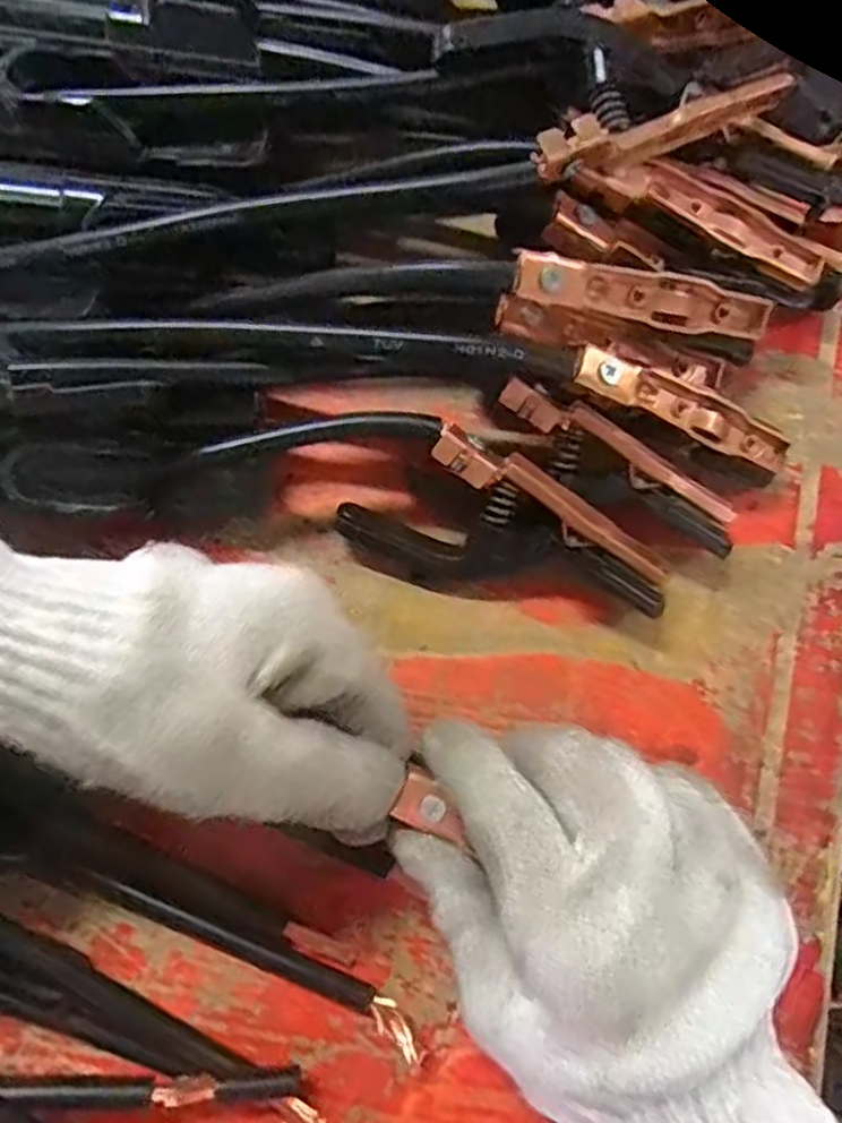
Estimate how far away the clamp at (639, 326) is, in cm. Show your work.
Opposite edges: (512, 275), (759, 342)
True size ≈ 8.8 cm
Apparent size = √((759 − 512)² + (342 − 275)²) = 256 px
Focal length ≈ 760 px
Distance = focal length × true size / apparent size = 760 × 8.8 / 256 = 26.1 cm
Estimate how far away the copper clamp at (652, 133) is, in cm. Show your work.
Opposite edges: (537, 148), (790, 91)
True size ≈ 8.6 cm
Apparent size = √((790 − 537)² + (148 − 91)²) = 259 px
Distance = focal length × true size / apparent size = 760 × 8.6 / 259 = 25.2 cm
